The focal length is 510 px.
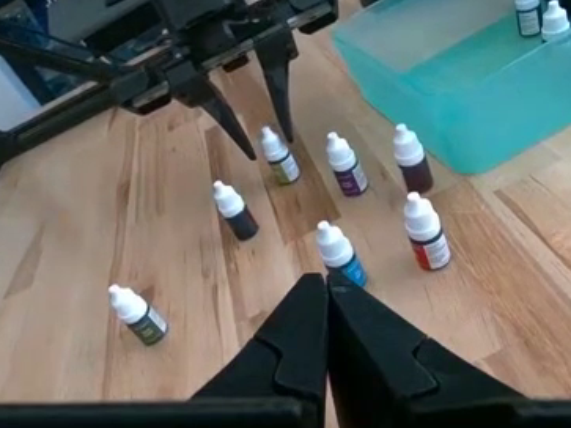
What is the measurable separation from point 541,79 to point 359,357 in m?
0.279

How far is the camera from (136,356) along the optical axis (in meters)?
0.330

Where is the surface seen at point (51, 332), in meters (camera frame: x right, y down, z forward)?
(-0.178, 0.090, 0.386)

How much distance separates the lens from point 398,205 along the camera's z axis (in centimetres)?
33.6

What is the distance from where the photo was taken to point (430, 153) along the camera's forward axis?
360mm

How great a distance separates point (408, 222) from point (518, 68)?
0.358 ft

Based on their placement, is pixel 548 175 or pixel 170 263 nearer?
pixel 548 175

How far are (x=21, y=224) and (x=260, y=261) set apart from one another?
1.134 feet

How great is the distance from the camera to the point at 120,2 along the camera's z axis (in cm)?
95.4

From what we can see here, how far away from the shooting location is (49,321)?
1.304 feet

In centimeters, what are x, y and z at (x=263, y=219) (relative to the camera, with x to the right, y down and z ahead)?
(-1.7, 0.4, 38.4)

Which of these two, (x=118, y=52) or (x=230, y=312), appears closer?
(x=230, y=312)

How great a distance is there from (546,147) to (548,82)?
0.140 feet

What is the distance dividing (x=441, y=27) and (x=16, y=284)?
1.468ft

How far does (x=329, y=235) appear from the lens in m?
0.276

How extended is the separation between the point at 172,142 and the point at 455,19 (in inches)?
12.18

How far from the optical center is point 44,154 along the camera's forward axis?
703 millimetres

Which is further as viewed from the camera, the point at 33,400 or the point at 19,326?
the point at 19,326

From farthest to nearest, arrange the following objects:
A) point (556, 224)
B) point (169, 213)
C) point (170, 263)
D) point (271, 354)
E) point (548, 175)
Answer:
1. point (169, 213)
2. point (170, 263)
3. point (548, 175)
4. point (556, 224)
5. point (271, 354)

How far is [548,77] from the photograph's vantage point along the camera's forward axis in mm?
296

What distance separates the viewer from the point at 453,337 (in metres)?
0.250

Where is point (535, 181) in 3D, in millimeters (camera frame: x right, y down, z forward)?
(148, -19, 302)

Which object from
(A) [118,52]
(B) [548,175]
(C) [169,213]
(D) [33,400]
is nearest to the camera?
(B) [548,175]
